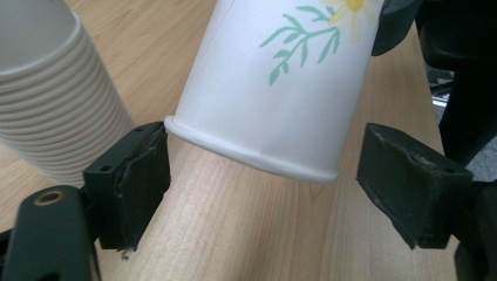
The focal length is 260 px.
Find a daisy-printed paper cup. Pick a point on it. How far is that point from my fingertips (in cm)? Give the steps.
Where the fingertips would meet: at (271, 145), depth ≈ 11.2 cm
Daisy-printed paper cup: at (266, 107), depth ≈ 8.5 cm
Forward = object depth − fingertip depth = 8.5 − 11.2 = -2.7 cm
Right of the fingertips ≈ -0.4 cm
Down from the fingertips ≈ -1.3 cm
Straight-line distance = √(forward² + right² + down²) = √((-2.7)² + (-0.4)² + (-1.3)²) = 3.0 cm
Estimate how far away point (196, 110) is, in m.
0.091
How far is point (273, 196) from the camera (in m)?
0.185
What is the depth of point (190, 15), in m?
0.345
